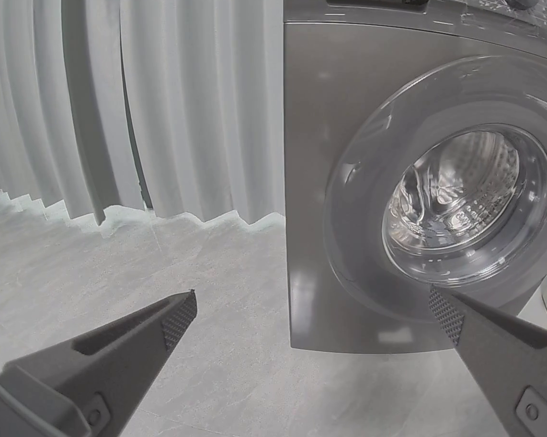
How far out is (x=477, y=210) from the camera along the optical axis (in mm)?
432

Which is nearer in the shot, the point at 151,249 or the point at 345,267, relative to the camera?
the point at 345,267

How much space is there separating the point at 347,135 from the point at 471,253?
0.366 metres

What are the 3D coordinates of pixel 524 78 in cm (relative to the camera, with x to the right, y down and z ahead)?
(32.9, -16.9, 19.2)

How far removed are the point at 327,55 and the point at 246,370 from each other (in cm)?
69.7

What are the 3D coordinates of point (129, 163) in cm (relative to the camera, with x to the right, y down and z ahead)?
(-63.6, -21.7, 100.9)

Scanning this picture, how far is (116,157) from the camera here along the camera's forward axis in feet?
3.274

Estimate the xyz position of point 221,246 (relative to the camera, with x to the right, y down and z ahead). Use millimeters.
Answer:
(-207, 114, 1002)

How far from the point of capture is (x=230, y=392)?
1.842 ft

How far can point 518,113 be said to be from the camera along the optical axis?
221mm

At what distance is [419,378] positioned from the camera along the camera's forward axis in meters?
0.528

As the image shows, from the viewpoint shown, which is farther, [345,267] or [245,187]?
[245,187]

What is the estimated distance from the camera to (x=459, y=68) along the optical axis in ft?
0.663

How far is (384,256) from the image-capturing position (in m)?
0.386

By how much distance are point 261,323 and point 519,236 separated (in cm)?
66.9

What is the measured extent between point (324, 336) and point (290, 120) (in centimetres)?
49.8

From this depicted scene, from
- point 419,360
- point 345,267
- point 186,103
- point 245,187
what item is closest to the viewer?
point 345,267

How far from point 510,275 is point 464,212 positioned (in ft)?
0.532

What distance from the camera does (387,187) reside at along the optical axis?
31.1 cm

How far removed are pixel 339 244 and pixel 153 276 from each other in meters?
0.755

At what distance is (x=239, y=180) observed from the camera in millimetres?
986

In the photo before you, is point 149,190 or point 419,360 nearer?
point 419,360

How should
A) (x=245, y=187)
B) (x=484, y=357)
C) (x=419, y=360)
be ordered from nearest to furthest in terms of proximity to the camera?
(x=484, y=357)
(x=419, y=360)
(x=245, y=187)
